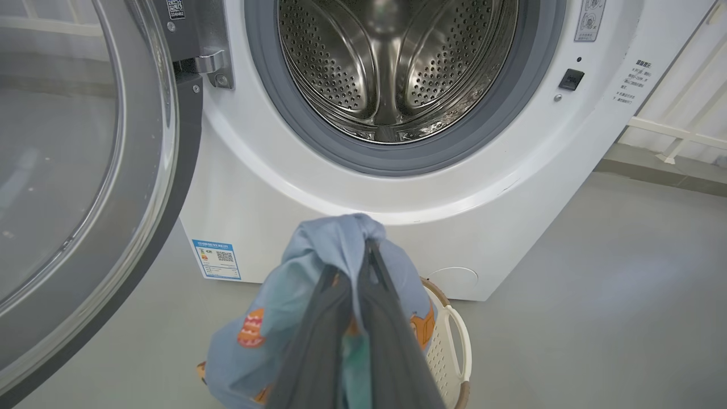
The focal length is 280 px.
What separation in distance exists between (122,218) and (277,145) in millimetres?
171

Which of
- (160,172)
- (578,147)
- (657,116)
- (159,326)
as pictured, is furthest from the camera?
(657,116)

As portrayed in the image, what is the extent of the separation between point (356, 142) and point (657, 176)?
1.396 m

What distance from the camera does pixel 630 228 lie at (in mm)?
892

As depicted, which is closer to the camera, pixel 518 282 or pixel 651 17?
pixel 651 17

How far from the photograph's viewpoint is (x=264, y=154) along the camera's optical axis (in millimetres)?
350

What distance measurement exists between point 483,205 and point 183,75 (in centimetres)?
38.5

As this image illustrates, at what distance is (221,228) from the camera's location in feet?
1.376

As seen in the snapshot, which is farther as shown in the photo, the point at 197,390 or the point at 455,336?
the point at 455,336

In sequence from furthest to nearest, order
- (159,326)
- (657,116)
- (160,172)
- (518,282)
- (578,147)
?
(657,116)
(518,282)
(159,326)
(578,147)
(160,172)

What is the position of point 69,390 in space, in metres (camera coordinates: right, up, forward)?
(-0.414, -0.271, 0.362)

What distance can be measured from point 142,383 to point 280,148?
15.68 inches

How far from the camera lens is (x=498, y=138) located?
35.1cm

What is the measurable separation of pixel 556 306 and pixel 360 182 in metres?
0.549

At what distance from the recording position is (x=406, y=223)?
421 mm

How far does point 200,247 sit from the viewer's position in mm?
452

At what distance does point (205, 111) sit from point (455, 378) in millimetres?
448

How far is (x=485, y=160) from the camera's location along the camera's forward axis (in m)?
0.371

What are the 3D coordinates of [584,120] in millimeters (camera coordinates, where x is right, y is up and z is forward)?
(259, 91, 319)

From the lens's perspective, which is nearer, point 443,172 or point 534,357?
point 443,172

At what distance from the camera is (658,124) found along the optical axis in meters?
1.038

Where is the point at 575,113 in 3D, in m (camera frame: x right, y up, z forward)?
(0.251, 0.100, 0.323)

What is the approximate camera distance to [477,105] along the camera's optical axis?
1.191 feet
